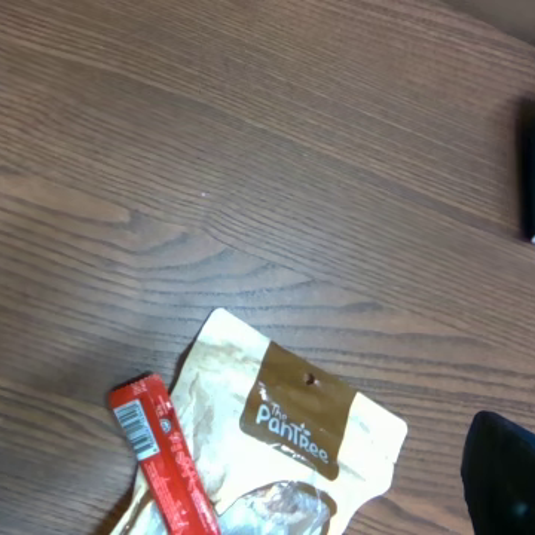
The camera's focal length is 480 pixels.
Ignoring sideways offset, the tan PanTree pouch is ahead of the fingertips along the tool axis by 143mm.
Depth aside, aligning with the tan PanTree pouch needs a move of 57mm to the right and 146mm down.
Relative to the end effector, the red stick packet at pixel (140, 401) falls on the left.
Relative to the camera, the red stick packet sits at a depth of 282mm.
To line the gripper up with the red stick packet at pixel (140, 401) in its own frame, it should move 35mm to the left and 122mm down.
